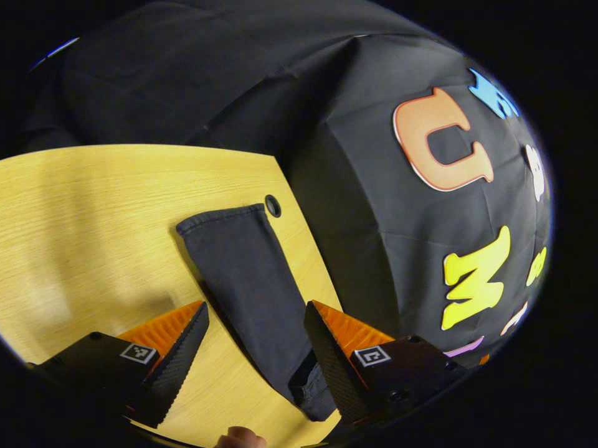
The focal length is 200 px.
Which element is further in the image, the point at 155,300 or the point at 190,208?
the point at 190,208

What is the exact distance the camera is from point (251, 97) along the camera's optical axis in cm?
45.2

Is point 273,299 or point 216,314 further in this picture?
point 273,299

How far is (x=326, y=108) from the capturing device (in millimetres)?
441

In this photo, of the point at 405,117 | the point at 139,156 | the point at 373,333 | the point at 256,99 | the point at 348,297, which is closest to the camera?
the point at 373,333

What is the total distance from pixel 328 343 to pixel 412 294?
527mm

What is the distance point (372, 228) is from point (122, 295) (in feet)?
1.68

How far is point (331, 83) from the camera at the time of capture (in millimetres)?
410

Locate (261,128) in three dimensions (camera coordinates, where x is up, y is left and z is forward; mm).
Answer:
(319, 96, 515)

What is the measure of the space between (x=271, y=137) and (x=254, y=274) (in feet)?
1.48

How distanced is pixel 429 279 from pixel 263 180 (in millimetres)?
533

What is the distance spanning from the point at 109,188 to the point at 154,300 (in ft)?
0.44

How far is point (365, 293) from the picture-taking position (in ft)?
1.78

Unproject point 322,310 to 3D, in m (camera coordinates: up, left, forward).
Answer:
(-0.068, -0.018, 0.126)

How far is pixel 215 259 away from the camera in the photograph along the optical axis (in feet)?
0.68

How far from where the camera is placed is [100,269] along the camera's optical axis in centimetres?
9.7

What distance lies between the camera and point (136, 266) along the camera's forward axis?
0.433 ft

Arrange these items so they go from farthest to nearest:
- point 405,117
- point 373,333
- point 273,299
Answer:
point 405,117, point 273,299, point 373,333

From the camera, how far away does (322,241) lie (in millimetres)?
555

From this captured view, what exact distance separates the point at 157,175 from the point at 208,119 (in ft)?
1.42

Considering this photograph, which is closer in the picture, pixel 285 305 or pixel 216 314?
pixel 216 314

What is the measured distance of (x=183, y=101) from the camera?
1.218 feet

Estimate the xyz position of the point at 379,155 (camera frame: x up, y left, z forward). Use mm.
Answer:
(190, -205, 442)
